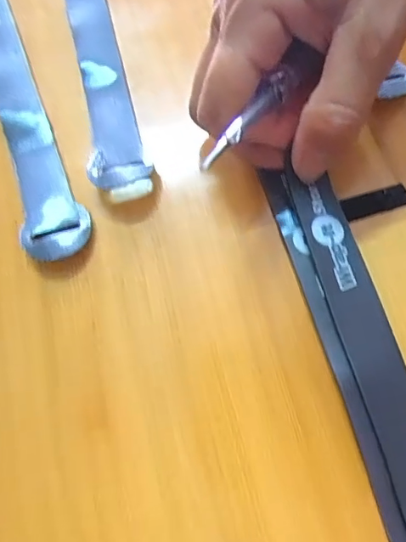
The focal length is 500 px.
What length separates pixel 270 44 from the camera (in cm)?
16.5

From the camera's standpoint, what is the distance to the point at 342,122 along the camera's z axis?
16.7 cm

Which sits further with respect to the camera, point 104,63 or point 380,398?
point 104,63

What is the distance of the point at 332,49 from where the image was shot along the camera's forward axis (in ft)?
0.540

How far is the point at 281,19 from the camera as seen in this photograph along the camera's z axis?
6.37 inches

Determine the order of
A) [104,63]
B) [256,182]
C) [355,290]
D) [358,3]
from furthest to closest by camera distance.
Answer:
[104,63]
[256,182]
[355,290]
[358,3]

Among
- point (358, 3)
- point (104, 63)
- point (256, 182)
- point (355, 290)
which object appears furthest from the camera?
point (104, 63)

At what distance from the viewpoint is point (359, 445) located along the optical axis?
0.171m

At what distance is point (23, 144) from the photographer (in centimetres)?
22.4

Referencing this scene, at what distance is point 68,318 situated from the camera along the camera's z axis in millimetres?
199

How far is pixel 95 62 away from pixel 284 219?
0.425 feet

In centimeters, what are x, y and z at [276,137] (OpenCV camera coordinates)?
(2.9, -5.2, 18.8)

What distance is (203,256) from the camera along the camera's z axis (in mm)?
201

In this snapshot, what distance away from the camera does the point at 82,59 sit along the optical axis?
0.249 m

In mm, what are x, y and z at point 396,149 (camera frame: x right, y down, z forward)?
(84, -53, 208)

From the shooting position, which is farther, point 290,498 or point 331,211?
point 331,211

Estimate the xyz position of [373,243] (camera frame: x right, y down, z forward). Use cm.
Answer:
(6.8, -1.1, 19.4)

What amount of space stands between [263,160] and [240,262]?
4.3cm

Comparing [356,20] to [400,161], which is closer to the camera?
[356,20]

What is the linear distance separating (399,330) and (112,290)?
110mm

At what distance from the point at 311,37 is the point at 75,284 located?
0.129 m

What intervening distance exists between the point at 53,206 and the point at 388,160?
142 millimetres

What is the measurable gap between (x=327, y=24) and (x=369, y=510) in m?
0.166
